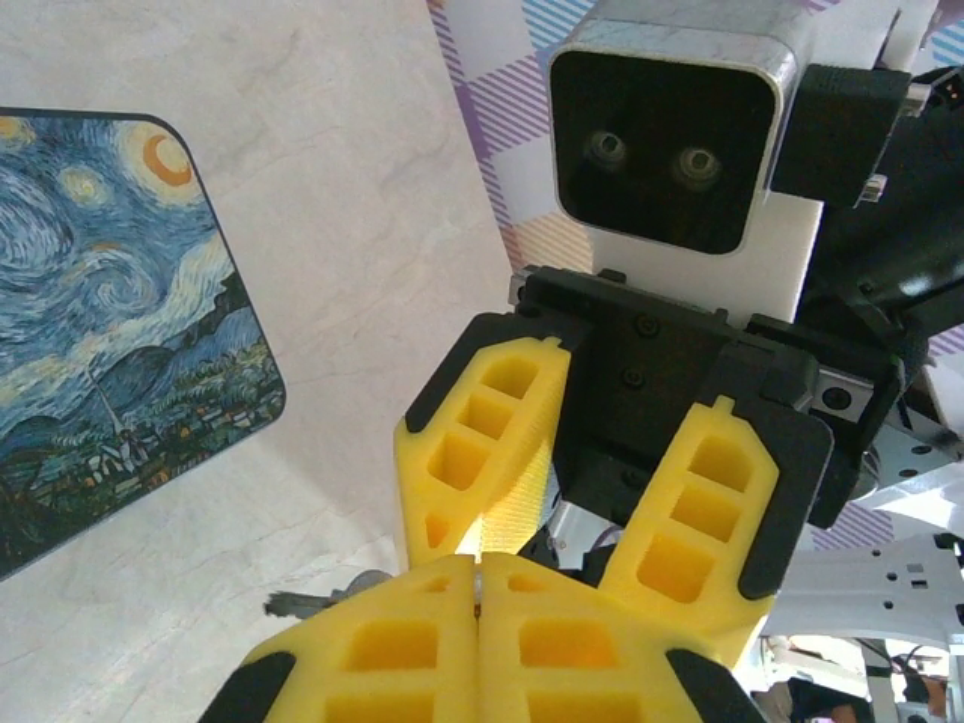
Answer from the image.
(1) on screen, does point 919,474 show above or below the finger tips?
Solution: above
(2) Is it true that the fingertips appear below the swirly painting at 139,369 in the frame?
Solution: yes
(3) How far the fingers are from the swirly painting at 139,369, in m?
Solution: 0.161
